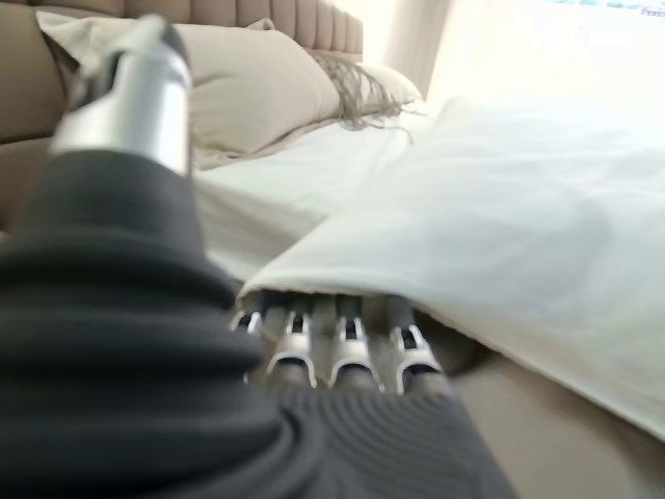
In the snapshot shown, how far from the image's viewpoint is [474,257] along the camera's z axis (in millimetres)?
168

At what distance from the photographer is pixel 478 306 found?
0.16 metres

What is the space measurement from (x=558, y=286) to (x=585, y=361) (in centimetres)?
3.8

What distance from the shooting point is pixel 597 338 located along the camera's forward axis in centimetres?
16.2

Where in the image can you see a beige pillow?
(259, 84)

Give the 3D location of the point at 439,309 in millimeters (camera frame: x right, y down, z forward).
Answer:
(62, 38, 159)

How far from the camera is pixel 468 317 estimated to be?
16.1 centimetres

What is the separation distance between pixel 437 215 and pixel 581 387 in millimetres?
110

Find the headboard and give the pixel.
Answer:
(311, 16)

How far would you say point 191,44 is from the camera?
0.63m

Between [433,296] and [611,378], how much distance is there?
98mm

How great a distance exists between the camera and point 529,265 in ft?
0.55

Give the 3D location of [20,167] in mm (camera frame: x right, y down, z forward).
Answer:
(-479, -101, 556)

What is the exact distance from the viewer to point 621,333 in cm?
16.2

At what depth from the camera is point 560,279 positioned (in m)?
0.17

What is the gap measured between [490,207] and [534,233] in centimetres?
2.4
